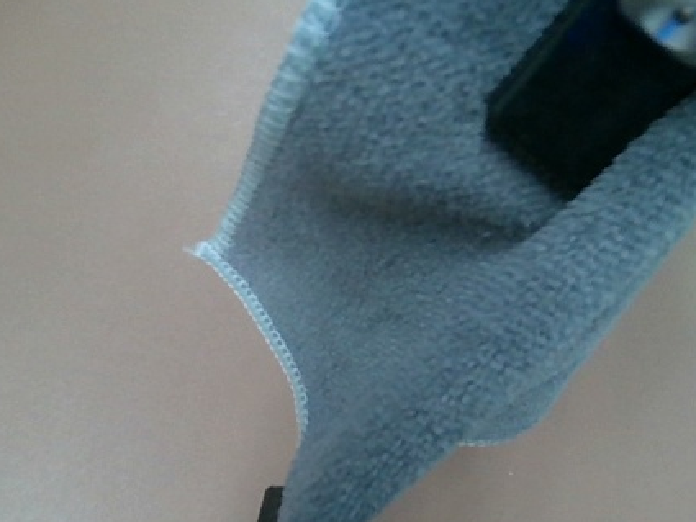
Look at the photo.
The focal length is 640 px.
the surface at column 559, row 136 range from camera (m):
0.11
direct distance the surface at column 141, row 130–the towel @ column 464, row 213 (m):
0.38
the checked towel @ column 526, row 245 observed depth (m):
not in this picture
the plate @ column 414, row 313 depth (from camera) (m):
not in the image
